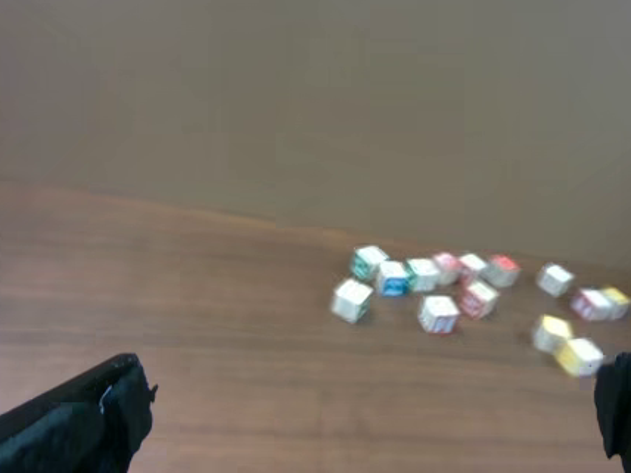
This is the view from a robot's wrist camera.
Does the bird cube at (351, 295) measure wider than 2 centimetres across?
yes
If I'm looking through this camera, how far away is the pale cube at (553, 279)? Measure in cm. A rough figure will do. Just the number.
68
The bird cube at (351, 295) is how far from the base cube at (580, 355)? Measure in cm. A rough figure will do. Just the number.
26
